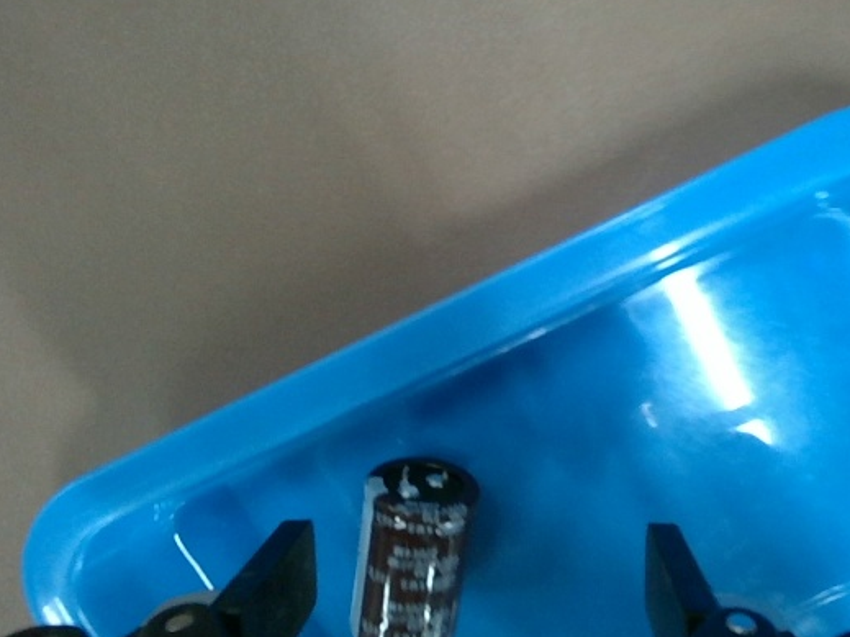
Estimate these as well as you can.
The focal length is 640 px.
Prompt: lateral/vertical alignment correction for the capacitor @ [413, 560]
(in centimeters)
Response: left: 1.6; up: 0.3

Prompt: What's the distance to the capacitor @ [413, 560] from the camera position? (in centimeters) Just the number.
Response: 16.0

